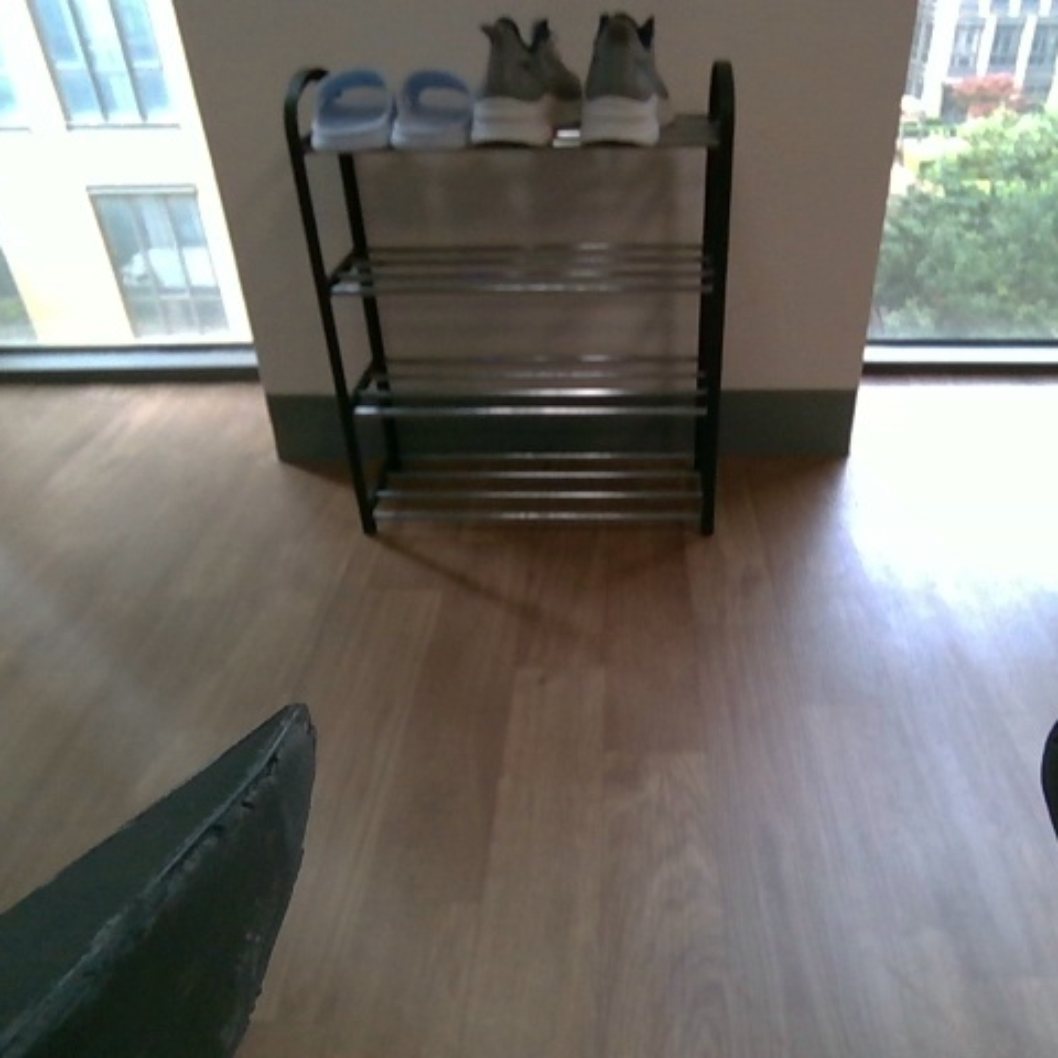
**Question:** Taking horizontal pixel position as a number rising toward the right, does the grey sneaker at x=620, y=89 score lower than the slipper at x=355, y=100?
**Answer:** no

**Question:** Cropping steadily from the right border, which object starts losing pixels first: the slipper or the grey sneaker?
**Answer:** the grey sneaker

